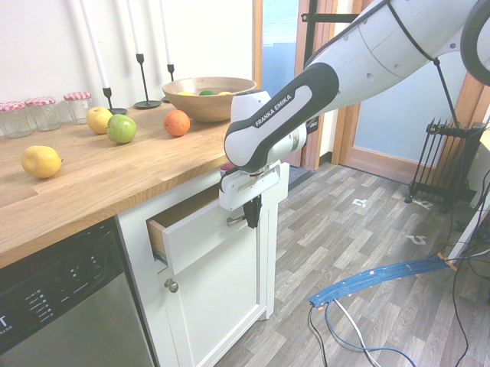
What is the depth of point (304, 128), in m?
0.61
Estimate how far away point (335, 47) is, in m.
0.43
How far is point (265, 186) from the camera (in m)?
0.77
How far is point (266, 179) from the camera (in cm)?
75.9
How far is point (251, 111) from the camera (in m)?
0.63
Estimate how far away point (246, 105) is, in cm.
62.5
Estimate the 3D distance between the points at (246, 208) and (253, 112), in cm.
25.7
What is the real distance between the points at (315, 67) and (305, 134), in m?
0.20
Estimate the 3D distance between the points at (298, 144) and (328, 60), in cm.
20.5
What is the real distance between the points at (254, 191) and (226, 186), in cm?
9.6
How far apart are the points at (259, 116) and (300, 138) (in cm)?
13.4
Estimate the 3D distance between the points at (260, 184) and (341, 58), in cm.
38.6
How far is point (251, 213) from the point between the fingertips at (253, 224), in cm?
5.0
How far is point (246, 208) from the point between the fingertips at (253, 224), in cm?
6.1
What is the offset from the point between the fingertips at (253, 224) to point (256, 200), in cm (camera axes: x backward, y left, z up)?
3.9, -0.7, 6.6
